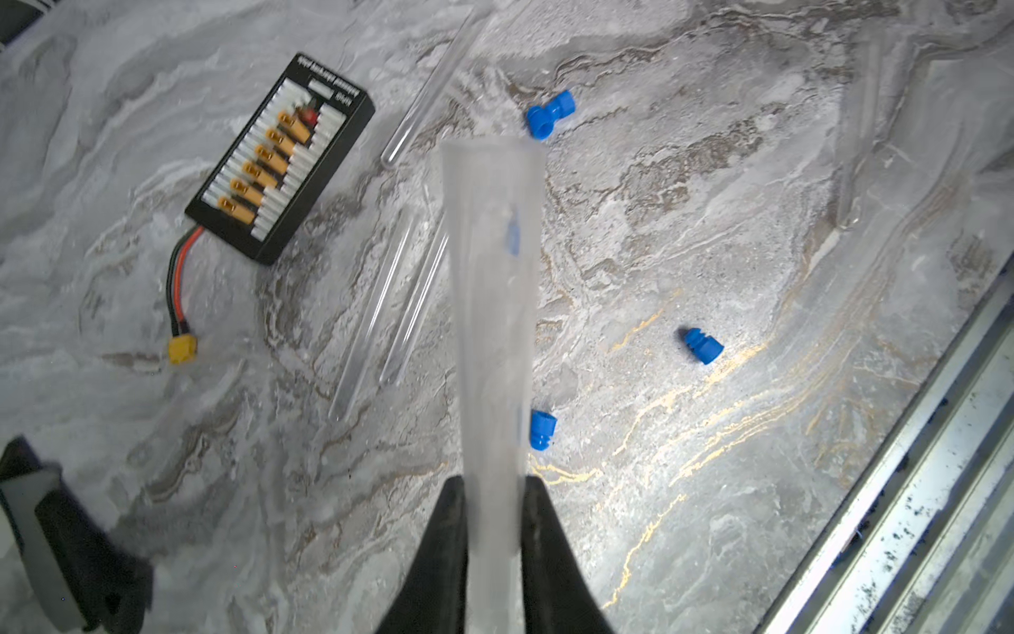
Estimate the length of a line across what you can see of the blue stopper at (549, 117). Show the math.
Real size ~ 3.6 cm
Edge pixels: (530, 127), (575, 105)
Size in pixels = sqrt((575 - 530)**2 + (127 - 105)**2) = 50 px
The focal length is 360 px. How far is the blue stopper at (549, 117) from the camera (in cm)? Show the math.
Depth = focal length * real size / size in pixels = 360 * 3.6 / 50 = 25.9 cm
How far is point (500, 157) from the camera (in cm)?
26.6
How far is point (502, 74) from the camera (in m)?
0.279
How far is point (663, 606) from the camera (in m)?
0.218
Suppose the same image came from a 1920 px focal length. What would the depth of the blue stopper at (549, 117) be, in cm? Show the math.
Depth = focal length * real size / size in pixels = 1920 * 3.6 / 50 = 138.2 cm
